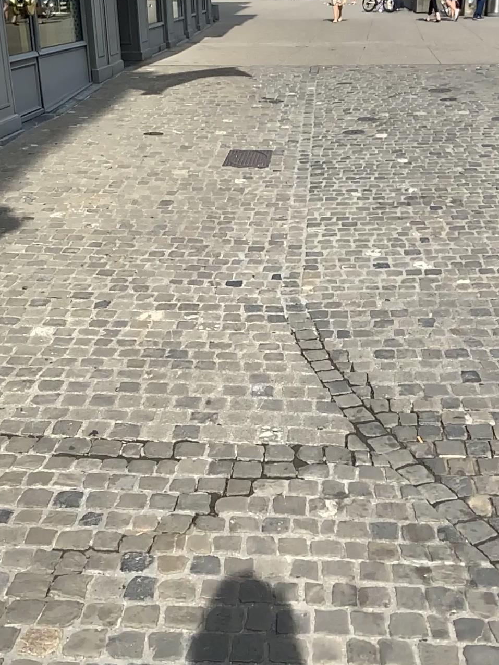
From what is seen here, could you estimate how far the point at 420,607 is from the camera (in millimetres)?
2190

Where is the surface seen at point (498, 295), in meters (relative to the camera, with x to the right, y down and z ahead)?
(1.24, -0.19, 4.08)

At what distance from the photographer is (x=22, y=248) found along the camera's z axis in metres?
4.82

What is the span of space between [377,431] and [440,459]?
26cm

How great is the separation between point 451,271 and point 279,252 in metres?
0.97

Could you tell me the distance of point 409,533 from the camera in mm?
2478

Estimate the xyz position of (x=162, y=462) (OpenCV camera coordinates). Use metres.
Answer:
(-0.29, 0.44, 2.83)

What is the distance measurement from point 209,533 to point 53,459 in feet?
2.20

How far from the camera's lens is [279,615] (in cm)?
217

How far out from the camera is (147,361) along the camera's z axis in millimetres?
3515

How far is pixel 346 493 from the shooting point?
8.73ft

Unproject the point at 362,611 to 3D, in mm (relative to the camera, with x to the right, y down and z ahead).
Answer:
(295, 731, 2184)

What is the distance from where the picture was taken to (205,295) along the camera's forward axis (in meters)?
4.17

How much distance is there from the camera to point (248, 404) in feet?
10.5

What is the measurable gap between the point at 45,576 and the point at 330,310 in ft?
6.79

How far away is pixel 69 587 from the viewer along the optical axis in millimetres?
2246

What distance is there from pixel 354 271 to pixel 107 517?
7.53ft
